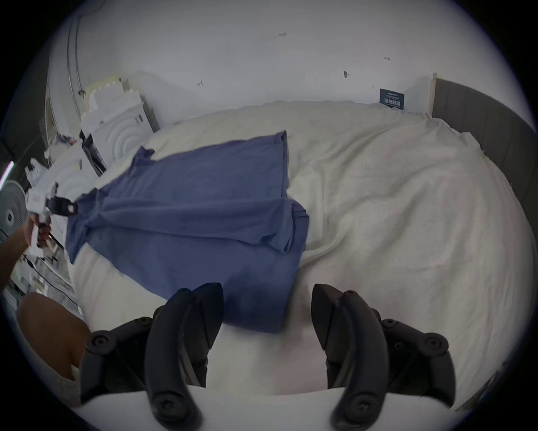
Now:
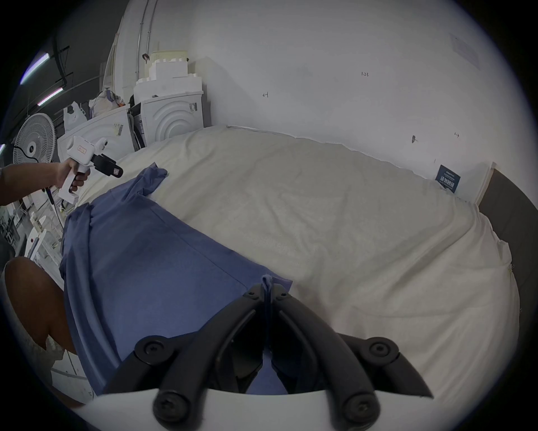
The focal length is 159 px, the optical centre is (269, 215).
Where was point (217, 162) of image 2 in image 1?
[171, 146]
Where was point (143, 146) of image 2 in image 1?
[104, 169]
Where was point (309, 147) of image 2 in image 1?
[248, 110]
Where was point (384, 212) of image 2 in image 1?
[316, 125]
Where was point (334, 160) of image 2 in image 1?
[270, 111]
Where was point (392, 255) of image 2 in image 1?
[325, 144]
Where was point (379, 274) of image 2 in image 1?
[313, 155]
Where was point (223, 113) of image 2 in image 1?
[167, 114]
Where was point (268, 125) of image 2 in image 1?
[210, 108]
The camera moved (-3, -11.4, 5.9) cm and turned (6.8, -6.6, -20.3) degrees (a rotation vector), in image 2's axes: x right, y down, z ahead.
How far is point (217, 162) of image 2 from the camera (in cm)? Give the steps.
In image 1: (171, 146)
Lens distortion: too large to triangulate
Depth by eye: about 45.4 cm
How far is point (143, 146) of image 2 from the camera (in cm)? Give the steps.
In image 1: (104, 169)
Lens distortion: too large to triangulate
Depth by eye: about 86.2 cm
